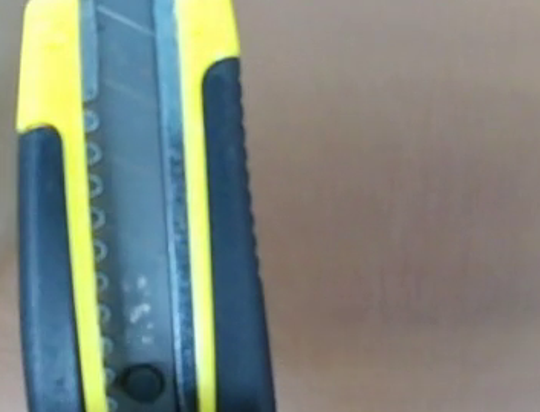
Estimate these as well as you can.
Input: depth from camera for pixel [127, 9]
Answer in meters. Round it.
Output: 0.08 meters
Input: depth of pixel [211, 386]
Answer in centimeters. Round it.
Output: 8 centimeters
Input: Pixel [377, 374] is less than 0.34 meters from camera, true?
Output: yes
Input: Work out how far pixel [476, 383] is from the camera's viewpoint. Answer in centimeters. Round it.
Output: 26 centimeters
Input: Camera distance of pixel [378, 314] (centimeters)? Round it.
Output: 26 centimeters
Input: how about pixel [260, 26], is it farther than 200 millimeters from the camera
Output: yes
